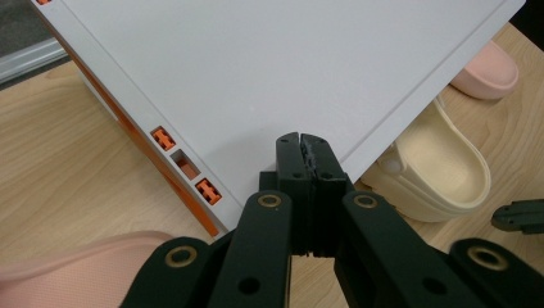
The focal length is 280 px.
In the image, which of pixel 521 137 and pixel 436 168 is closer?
pixel 436 168

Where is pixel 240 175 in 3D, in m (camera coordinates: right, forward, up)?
(-0.012, 0.105, -0.008)

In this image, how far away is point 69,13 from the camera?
116 mm

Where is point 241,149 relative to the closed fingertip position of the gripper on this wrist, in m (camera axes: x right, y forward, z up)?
(-0.022, -0.002, 0.004)

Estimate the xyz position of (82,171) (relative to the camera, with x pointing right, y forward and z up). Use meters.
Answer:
(-0.176, 0.257, -0.016)

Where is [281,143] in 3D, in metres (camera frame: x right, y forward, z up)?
(0.003, 0.096, 0.004)

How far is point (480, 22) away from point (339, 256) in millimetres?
169

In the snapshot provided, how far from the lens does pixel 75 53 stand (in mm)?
114

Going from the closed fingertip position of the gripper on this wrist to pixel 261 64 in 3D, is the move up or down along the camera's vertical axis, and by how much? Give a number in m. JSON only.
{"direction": "up", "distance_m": 0.042}

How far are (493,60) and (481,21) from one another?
10.66 inches

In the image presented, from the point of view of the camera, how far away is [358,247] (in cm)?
6.4

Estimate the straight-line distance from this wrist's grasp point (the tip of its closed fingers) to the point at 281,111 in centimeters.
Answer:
2.3

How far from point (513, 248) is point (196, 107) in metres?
0.376

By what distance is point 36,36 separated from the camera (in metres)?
1.064

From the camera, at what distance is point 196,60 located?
12.1 centimetres

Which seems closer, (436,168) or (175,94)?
(175,94)

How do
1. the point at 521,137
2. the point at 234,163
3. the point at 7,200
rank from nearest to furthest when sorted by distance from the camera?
the point at 234,163 < the point at 7,200 < the point at 521,137

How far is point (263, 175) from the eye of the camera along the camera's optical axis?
0.301ft

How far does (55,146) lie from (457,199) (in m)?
0.382

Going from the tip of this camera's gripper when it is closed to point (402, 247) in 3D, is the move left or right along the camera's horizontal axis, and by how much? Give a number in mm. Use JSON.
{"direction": "right", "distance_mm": 17}

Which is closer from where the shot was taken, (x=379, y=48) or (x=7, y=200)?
(x=379, y=48)

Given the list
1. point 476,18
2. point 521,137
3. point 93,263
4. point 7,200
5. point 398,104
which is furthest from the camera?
point 521,137

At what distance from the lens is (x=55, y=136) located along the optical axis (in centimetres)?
26.4

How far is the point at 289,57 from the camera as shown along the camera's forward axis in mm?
130

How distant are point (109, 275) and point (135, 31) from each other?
0.602ft

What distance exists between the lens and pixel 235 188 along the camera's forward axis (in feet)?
0.325

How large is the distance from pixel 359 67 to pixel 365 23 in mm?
29
